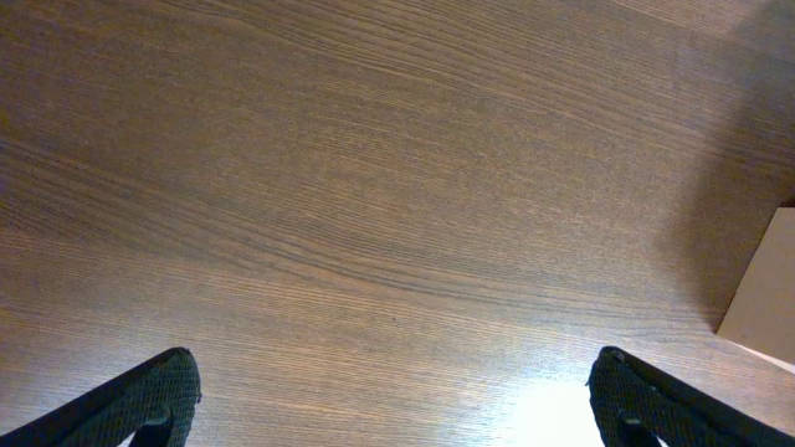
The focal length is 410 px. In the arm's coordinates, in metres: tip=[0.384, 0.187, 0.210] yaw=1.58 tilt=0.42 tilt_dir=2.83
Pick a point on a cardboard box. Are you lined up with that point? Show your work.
Cardboard box: at (758, 327)
Going straight down, the gripper lands at: (356, 251)
Error right in the picture ≈ 0.354 m
Error up in the picture ≈ -0.067 m
Picture right, in the arm's axes = (cos(yaw), sin(yaw)) = (cos(1.58), sin(1.58)) = (-0.009, 1.000)
Picture up, in the arm's axes = (-sin(yaw), cos(yaw)) = (-1.000, -0.009)
Move = error right × picture right + error up × picture up = 0.354 × (-0.009, 1.000) + (-0.067) × (-1.000, -0.009) = (0.064, 0.355) m
New position = tip + move = (0.384, 0.187) + (0.064, 0.355) = (0.448, 0.542) m
Distance to move = √(0.064² + 0.355²) = 0.361 m
Lined up (within 0.02 m)? 0.361 ≥ 0.02, so no
